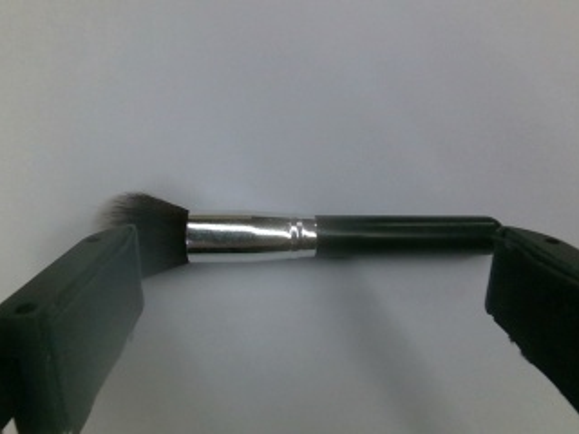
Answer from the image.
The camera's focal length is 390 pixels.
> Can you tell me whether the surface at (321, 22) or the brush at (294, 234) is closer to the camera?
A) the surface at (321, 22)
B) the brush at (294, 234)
B
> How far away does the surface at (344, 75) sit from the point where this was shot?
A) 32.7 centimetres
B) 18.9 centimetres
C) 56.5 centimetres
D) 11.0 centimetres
B
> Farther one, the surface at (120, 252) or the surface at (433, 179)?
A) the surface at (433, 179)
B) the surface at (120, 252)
A
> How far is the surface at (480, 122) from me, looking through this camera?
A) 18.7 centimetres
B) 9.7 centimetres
A
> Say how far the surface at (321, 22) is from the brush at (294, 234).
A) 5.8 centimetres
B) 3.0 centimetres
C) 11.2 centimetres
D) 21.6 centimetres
C
